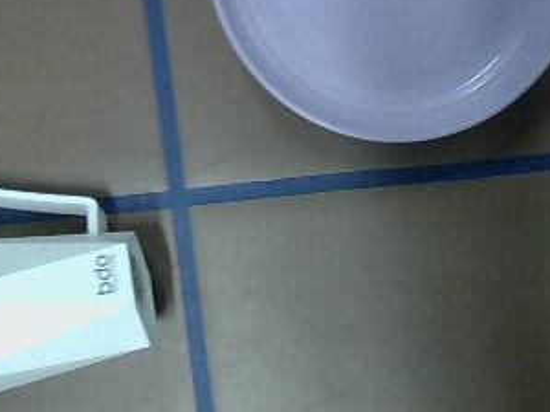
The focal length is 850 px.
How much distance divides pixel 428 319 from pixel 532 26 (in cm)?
17.5

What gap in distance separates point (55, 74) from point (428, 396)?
0.28 metres

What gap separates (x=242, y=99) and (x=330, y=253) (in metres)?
0.10

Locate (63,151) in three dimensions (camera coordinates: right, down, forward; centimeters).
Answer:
(-11.7, -3.0, 49.1)

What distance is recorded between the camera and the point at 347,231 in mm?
485

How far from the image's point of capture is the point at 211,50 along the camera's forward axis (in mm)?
481

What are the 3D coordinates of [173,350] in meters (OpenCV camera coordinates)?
(-0.059, 0.084, 0.497)

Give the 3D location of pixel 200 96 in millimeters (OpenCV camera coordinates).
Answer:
(-41, -61, 483)

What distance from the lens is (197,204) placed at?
1.604ft

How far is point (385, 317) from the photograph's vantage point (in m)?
0.49

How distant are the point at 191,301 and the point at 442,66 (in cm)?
19.5

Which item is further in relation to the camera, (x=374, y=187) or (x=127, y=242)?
(x=374, y=187)

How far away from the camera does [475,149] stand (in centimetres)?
47.6

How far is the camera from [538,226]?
18.81 inches

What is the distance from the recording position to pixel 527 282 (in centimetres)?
48.1

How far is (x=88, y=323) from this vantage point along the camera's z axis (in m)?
0.43

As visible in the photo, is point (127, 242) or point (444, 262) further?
point (444, 262)

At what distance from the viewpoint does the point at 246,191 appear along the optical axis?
1.596 ft

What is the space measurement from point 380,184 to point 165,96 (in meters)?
0.13

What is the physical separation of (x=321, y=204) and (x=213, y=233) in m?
0.06

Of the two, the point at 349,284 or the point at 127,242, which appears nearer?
the point at 127,242
